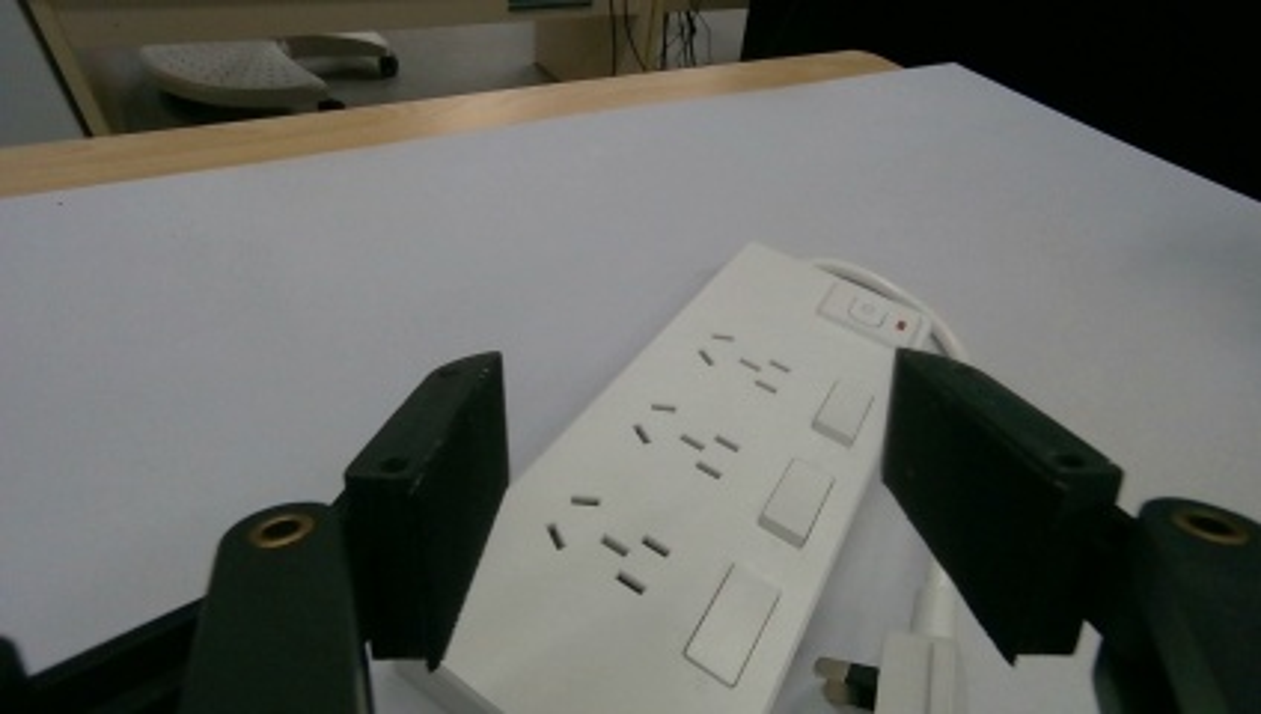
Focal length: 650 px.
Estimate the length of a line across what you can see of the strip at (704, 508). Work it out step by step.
Actual size ≈ 8.3 cm
Edge pixels: (558, 443), (830, 564)
Size in pixels = sqrt((830 - 558)^2 + (564 - 443)^2) = 298 px
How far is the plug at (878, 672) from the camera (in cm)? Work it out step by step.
Actual size ≈ 3.3 cm
Edge pixels: (819, 672), (962, 672)
Size in pixels = 962 - 819 = 143 px
Depth = focal length * actual size / size in pixels = 650 * 3.3 / 143 = 15.0 cm
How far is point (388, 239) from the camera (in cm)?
29.9
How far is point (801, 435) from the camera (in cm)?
20.7
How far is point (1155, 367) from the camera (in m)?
0.298
